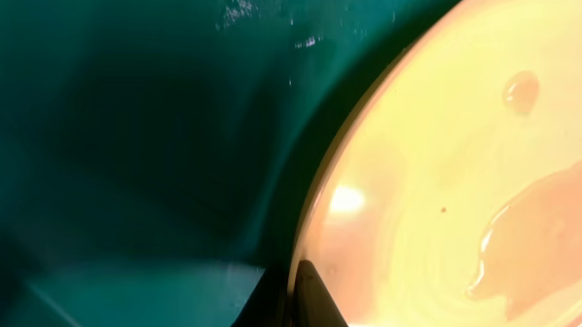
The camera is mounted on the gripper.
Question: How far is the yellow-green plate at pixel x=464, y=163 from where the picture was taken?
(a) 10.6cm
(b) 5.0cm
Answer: a

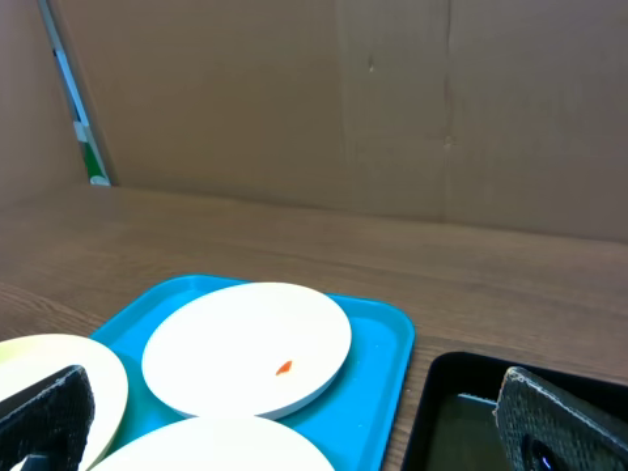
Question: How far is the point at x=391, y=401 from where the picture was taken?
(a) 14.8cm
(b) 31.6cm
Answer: b

